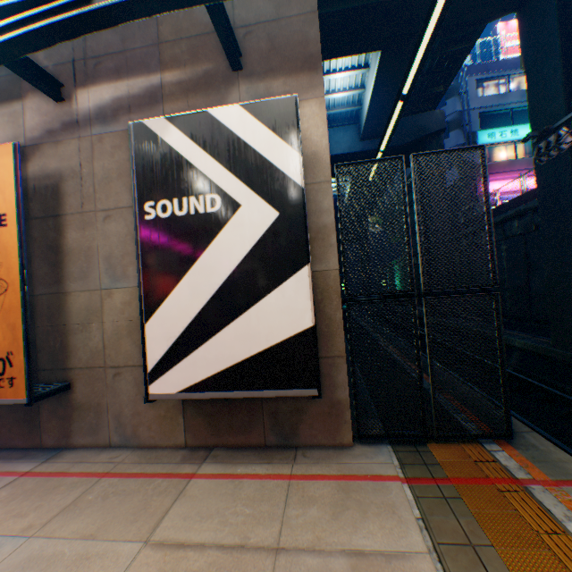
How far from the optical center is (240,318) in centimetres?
423

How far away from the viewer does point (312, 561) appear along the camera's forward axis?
2822mm

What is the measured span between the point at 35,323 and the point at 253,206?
5123 mm

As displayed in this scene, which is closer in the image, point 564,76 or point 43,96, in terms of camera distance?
point 43,96

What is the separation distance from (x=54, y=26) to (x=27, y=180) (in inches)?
122

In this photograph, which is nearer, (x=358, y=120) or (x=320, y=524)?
(x=320, y=524)

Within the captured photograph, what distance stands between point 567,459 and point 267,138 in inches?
250

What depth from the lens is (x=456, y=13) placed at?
34.4ft

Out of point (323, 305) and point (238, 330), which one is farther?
point (323, 305)

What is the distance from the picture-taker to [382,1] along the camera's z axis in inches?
387

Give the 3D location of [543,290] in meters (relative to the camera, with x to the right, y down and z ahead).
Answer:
(12.69, 0.24, 14.08)

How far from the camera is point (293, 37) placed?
506cm

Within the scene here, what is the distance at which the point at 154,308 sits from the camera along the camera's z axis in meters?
4.42

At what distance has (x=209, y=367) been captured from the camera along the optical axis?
14.1 feet

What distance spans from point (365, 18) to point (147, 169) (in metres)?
11.1

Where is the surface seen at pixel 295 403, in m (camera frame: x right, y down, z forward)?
(0.16, 2.04, 4.97)

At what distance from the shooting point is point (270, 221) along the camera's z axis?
13.8 ft

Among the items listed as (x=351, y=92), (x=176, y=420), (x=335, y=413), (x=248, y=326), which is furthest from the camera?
(x=351, y=92)

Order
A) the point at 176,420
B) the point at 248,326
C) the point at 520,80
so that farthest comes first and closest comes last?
the point at 520,80 → the point at 176,420 → the point at 248,326

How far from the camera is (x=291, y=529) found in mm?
3225

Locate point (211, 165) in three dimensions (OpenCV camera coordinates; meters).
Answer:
(-1.13, -1.82, 4.33)

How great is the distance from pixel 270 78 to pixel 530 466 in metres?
7.37

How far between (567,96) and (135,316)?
1390 centimetres
